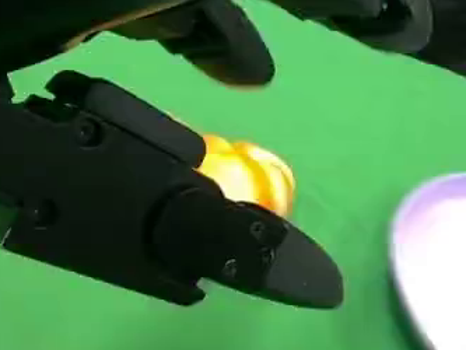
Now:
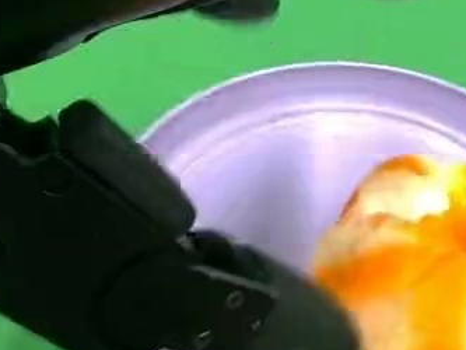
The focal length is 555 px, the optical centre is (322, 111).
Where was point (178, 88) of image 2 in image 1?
[412, 171]
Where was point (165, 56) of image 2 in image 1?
[400, 146]
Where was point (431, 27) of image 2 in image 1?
out of view
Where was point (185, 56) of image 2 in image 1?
[414, 150]
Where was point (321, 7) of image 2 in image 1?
out of view
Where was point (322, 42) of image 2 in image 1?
out of view
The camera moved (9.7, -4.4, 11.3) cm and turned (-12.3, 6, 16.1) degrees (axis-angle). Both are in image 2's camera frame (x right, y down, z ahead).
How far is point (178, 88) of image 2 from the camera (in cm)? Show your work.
Match in image 1: (412, 171)
Lens distortion: small
Without the rotation = (412, 171) rotated by (12.3, -6, -16.1) degrees = (350, 34)
Disparity in x = 350 - 178 = 172 px
Pixels from centre = 350 - 322 = 28 px
Depth = (focal length * move right - pixels from centre * move ahead) / disparity = (555 * 9.7 - 28 * 11.3) / 172 = (5383.5 - 316.4) / 172 = 5067.1 / 172 = 29.5 cm
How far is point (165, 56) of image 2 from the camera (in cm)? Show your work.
Match in image 1: (400, 146)
Lens distortion: small
Without the rotation = (400, 146) rotated by (12.3, -6, -16.1) degrees = (332, 13)
Disparity in x = 332 - 165 = 167 px
Pixels from centre = 332 - 322 = 10 px
Depth = (focal length * move right - pixels from centre * move ahead) / disparity = (555 * 9.7 - 10 * 11.3) / 167 = (5383.5 - 113) / 167 = 5270.5 / 167 = 31.6 cm
